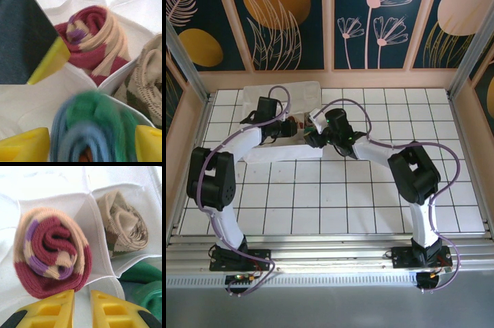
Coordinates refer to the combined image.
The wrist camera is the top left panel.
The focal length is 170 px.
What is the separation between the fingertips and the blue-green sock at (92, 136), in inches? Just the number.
0.6
